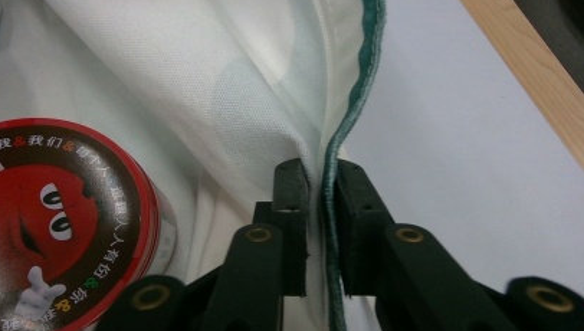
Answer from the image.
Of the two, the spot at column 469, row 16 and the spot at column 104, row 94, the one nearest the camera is the spot at column 104, row 94.
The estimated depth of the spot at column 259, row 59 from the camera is 18.1 cm.
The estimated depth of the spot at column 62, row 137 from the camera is 9.2 cm.
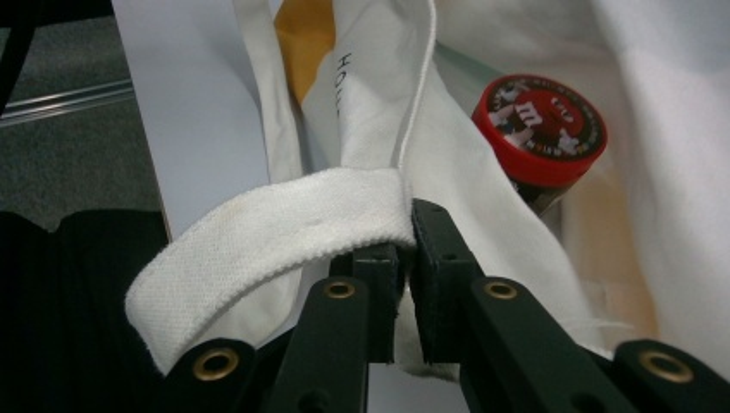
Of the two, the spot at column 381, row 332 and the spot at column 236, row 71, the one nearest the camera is the spot at column 381, row 332.
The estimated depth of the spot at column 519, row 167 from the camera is 17.6 cm.
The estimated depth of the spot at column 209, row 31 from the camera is 31.2 cm.
